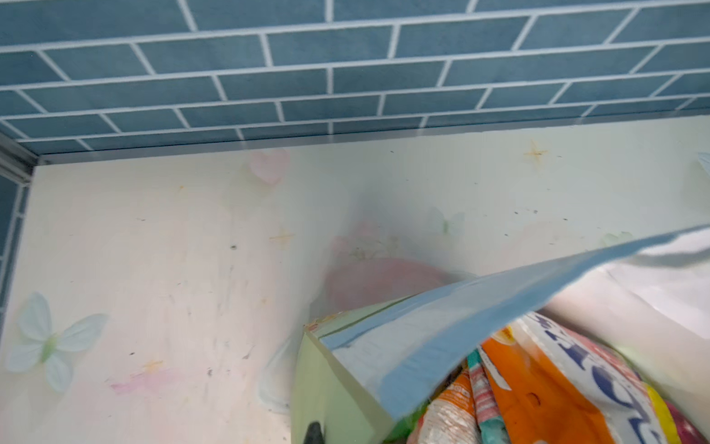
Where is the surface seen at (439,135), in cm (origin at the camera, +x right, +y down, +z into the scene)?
(10.7, -10.1, 42.9)

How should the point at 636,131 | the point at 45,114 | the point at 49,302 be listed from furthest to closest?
the point at 636,131 → the point at 45,114 → the point at 49,302

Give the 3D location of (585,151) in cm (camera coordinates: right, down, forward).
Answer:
(28.4, -7.8, 43.1)

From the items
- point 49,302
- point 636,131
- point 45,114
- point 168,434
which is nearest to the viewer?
point 168,434

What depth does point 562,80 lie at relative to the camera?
404 mm

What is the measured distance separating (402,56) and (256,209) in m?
0.226

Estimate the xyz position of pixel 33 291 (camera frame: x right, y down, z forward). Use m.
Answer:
(-0.389, 0.076, 0.323)

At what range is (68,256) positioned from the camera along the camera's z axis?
1.117 ft

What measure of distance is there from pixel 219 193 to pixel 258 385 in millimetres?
222

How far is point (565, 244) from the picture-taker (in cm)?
38.6

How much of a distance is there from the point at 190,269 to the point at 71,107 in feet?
0.749

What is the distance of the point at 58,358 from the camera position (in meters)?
0.300

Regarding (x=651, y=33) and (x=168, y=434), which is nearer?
(x=168, y=434)

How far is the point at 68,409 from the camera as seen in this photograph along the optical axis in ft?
0.928

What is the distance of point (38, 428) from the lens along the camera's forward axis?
0.898 ft

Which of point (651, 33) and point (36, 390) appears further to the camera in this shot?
point (651, 33)

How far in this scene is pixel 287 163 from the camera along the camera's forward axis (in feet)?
1.314

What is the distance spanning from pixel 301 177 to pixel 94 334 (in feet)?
0.975

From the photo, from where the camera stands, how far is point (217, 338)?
32.0 centimetres

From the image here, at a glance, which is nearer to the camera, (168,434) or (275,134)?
(168,434)

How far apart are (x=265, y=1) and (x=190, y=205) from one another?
0.226 meters

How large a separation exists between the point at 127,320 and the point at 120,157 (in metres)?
0.218

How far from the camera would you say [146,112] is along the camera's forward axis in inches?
14.50
